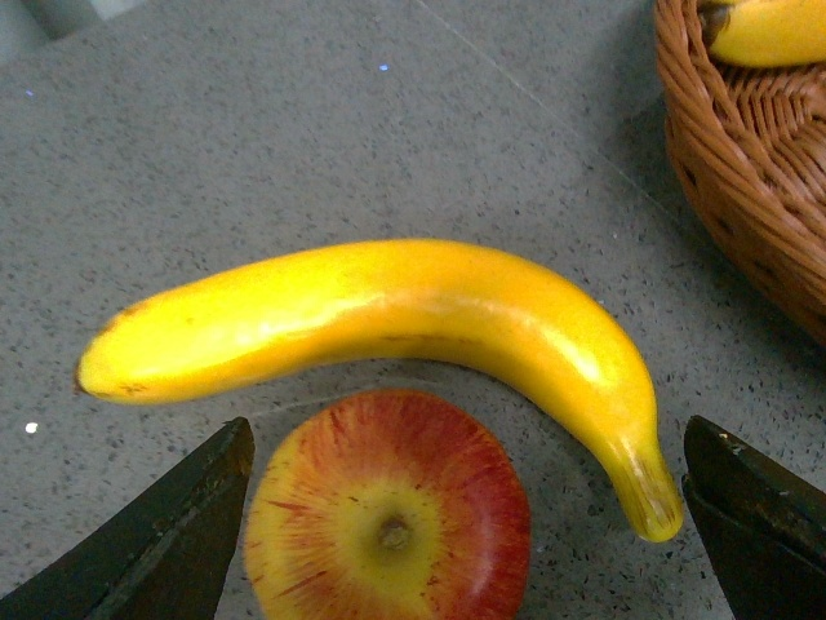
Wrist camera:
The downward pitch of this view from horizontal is 64 degrees.
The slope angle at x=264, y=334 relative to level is 31 degrees.
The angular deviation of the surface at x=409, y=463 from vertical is 88 degrees.
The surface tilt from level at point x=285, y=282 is 7 degrees.
